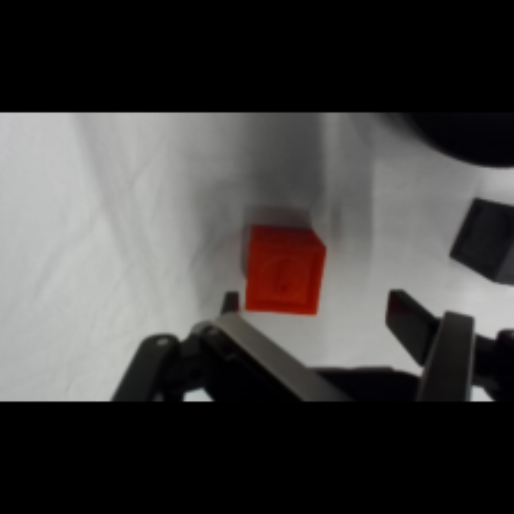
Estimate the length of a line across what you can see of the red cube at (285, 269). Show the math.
Actual span ≈ 5.6 cm
Edge pixels: (246, 267), (321, 272)
Span in pixels = sqrt((321 - 246)^2 + (272 - 267)^2) = 75 px
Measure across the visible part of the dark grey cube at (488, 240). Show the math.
Actual span ≈ 5.7 cm
Edge pixels: (480, 273), (498, 202)
Span in pixels = sqrt((498 - 480)^2 + (273 - 202)^2) = 73 px
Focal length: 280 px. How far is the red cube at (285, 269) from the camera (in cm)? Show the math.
Distance = focal length * actual span / span in pixels = 280 * 5.6 / 75 = 20.9 cm
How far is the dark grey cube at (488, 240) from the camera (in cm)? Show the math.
Distance = focal length * actual span / span in pixels = 280 * 5.7 / 73 = 21.9 cm
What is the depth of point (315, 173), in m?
0.228
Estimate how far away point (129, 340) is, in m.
0.276
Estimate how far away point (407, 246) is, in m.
0.248
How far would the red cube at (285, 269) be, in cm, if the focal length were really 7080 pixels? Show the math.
Distance = focal length * actual span / span in pixels = 7080 * 5.6 / 75 = 528.6 cm
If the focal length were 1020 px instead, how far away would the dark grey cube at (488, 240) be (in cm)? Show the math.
Distance = focal length * actual span / span in pixels = 1020 * 5.7 / 73 = 79.6 cm
